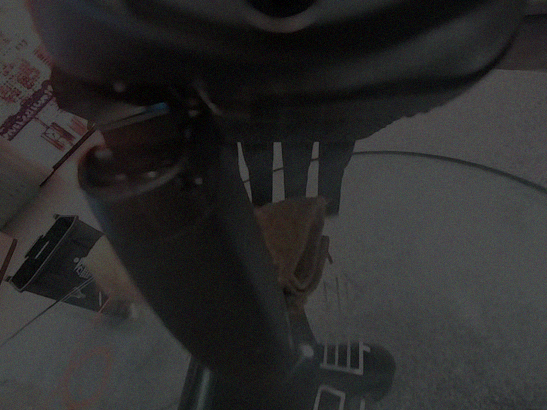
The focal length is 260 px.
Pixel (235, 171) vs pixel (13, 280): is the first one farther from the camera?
No
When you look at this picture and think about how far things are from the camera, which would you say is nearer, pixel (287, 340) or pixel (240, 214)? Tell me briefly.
Pixel (240, 214), I think.
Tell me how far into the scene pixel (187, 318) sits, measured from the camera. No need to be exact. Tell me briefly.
Pixel (187, 318) sits about 8 centimeters away.
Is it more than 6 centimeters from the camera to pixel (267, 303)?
Yes
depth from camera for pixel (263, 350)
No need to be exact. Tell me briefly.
Looks like 10 centimeters.
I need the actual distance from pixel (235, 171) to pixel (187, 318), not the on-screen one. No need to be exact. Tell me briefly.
The distance is about 5 centimeters.
